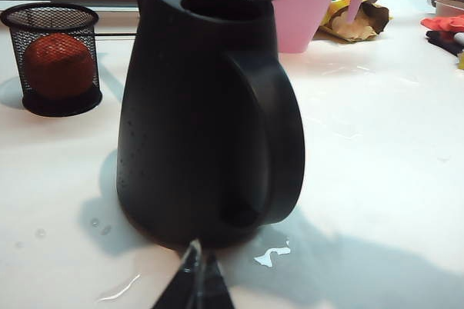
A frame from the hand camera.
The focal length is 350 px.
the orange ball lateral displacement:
Left: 17.1 cm.
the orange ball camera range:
35.6 cm.
